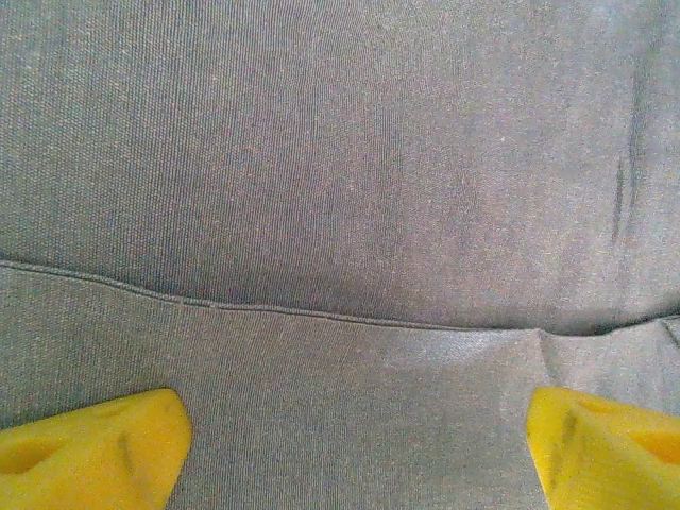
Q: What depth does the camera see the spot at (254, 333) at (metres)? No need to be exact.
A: 0.09 metres
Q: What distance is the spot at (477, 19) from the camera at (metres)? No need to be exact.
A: 0.11 metres
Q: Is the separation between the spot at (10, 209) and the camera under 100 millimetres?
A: yes
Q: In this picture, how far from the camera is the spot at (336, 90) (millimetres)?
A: 97 millimetres
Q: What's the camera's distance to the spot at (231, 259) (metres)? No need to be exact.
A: 0.09 metres
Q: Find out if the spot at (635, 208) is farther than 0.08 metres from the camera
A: yes
